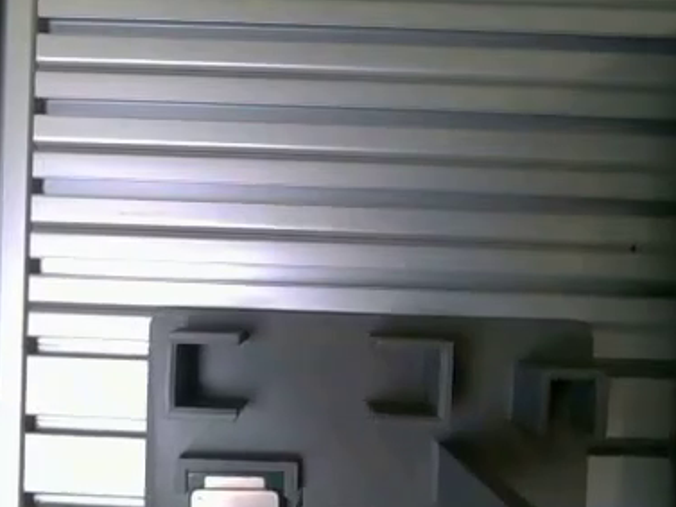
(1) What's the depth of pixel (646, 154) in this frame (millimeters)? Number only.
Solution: 367
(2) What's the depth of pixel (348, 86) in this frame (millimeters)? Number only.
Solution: 360
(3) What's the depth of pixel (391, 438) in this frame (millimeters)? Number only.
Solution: 344
